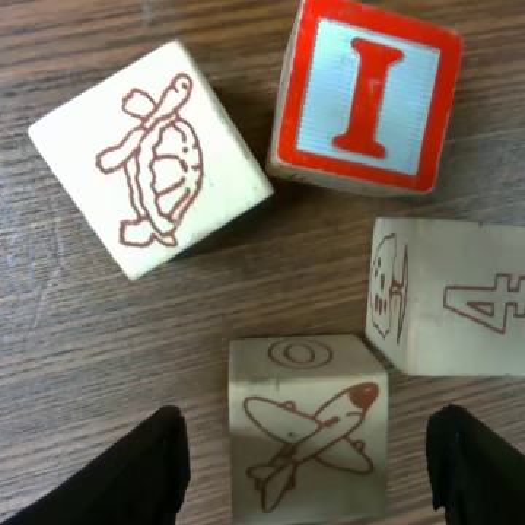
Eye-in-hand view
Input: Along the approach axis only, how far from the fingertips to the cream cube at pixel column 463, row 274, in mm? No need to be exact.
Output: 9 mm
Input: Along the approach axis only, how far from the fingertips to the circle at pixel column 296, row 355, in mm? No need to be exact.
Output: 14 mm
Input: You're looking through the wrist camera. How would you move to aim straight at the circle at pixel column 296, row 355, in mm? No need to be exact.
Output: left: 3 mm; up: 9 mm
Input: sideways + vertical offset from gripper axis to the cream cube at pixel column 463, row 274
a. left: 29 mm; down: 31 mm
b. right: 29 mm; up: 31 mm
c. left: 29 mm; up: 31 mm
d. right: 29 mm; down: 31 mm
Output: b. right: 29 mm; up: 31 mm
